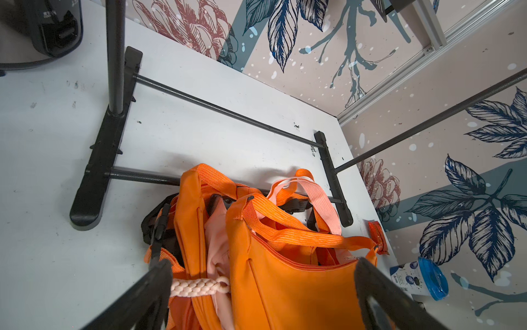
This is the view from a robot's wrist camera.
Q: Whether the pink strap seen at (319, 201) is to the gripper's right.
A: yes
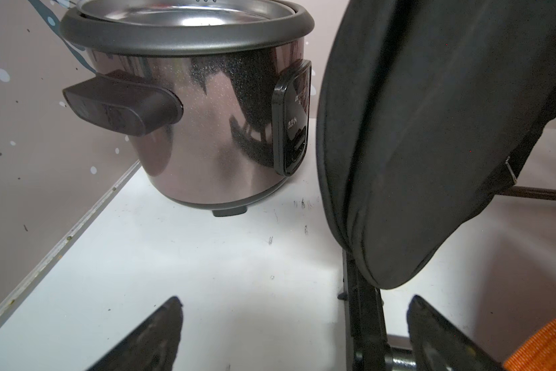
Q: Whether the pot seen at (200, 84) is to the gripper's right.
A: no
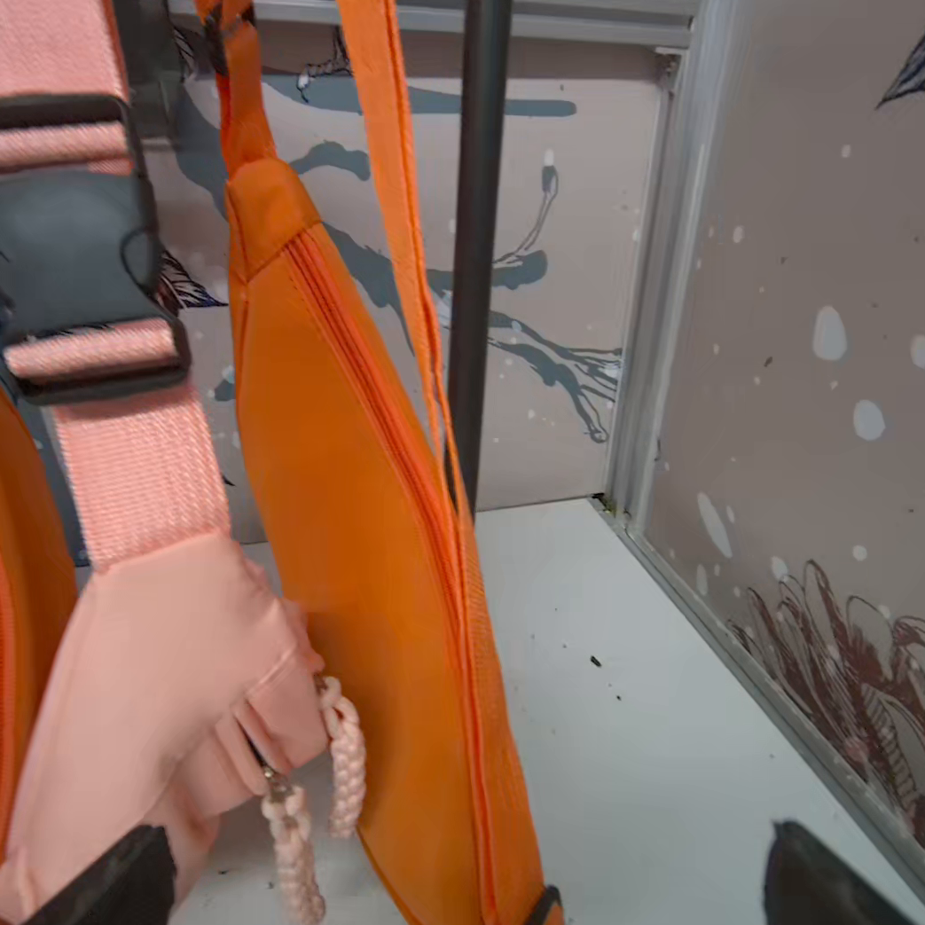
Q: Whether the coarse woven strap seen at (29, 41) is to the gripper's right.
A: no
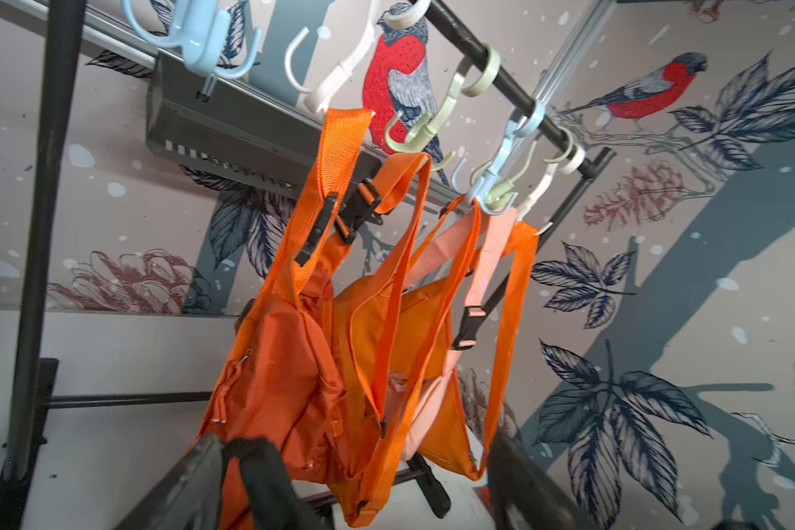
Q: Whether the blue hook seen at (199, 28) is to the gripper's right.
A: no
